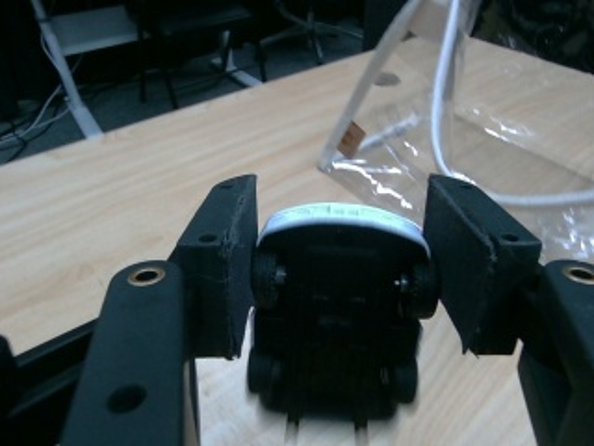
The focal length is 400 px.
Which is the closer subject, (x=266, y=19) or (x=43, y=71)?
(x=43, y=71)

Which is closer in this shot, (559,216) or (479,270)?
(479,270)

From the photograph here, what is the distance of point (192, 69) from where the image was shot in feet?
6.80

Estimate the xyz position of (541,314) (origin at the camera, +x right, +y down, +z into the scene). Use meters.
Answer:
(0.044, 0.017, 0.070)

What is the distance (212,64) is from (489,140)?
77.11 inches

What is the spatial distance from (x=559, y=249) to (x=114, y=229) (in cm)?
35.1

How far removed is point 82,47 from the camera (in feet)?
5.45

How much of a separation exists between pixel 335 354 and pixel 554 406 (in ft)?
0.17

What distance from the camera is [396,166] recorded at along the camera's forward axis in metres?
0.38

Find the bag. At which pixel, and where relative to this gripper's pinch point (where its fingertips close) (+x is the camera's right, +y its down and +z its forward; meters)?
(520, 140), offset (0.229, -0.084, 0.309)

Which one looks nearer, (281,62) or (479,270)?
(479,270)

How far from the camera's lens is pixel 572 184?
1.185 ft

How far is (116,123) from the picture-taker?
170.8 cm

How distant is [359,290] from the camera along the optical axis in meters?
0.10

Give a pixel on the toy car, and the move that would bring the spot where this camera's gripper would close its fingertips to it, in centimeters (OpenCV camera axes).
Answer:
(340,307), offset (0.0, 2.6, -0.7)

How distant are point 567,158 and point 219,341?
43.1 centimetres

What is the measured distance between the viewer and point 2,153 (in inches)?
60.94

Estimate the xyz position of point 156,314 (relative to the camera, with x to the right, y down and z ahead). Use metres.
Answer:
(-0.022, 0.015, 0.065)

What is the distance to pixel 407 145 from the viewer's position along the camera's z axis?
0.41 metres
